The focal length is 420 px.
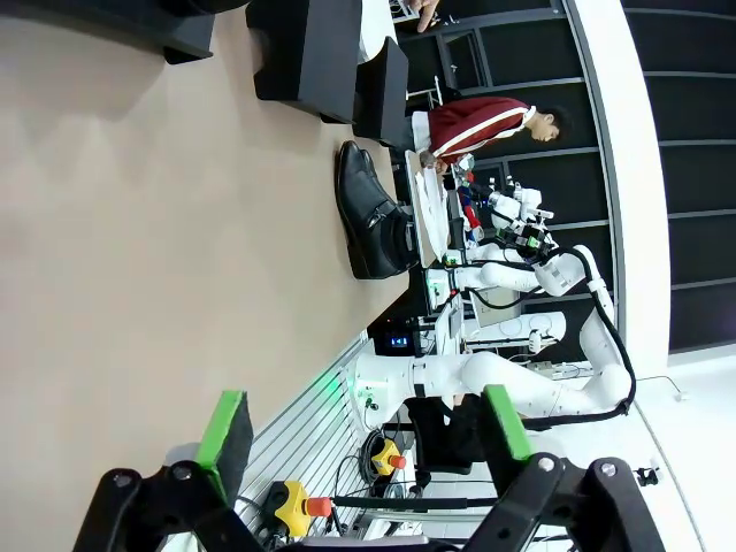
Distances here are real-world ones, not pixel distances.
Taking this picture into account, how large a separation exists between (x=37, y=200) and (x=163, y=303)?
0.149 metres

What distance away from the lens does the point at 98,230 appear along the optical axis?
0.906ft

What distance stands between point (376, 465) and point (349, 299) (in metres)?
0.578

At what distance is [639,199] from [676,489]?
3.101 metres

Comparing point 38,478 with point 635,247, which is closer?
point 38,478

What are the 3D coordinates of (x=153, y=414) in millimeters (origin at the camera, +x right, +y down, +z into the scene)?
(-180, 112, 309)

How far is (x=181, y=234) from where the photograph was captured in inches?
14.58

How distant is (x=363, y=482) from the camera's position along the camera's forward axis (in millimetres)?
1072

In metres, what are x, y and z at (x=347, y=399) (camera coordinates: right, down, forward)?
(-0.048, 0.295, 1.024)

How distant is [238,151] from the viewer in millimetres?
471

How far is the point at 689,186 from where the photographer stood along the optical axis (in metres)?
3.667

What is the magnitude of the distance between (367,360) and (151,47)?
36.07 inches

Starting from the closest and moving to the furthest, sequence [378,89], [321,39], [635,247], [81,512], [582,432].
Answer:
[81,512]
[321,39]
[378,89]
[582,432]
[635,247]

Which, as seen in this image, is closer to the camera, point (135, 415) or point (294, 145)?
point (135, 415)

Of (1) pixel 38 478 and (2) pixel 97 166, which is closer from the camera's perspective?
(1) pixel 38 478

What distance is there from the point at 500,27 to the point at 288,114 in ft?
16.893

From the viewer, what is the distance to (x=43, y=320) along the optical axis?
0.729 ft

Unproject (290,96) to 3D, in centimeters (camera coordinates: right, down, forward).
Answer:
(-10.1, -24.6, 50.7)

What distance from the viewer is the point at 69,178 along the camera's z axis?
249mm

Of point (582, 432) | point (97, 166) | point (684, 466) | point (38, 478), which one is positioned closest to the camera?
point (38, 478)

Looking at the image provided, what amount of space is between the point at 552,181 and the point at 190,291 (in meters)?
5.083

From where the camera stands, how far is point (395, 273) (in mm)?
793

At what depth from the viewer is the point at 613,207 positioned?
4.211 m
